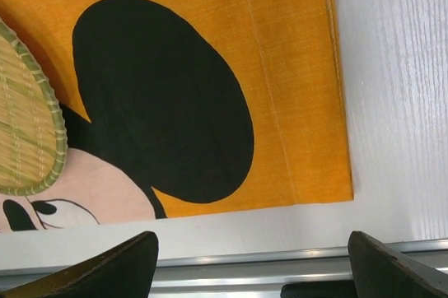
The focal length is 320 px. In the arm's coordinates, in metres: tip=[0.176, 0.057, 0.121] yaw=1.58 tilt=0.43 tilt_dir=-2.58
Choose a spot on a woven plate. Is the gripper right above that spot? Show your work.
Woven plate: at (30, 123)
Spot straight below the gripper: (287, 149)
Error right in the image ≈ -0.218 m
Error up in the image ≈ 0.006 m
Image right, in the arm's axes = (cos(yaw), sin(yaw)) = (cos(1.58), sin(1.58)) = (-0.009, 1.000)
Image up, in the arm's axes = (-sin(yaw), cos(yaw)) = (-1.000, -0.009)
Move = error right × image right + error up × image up = -0.218 × (-0.009, 1.000) + 0.006 × (-1.000, -0.009) = (-0.004, -0.218) m
New position = tip + move = (0.176, 0.057) + (-0.004, -0.218) = (0.172, -0.161) m
Length of the move = √((-0.004)² + (-0.218)²) = 0.218 m
Lined up (within 0.02 m)? 0.218 ≥ 0.02, so no
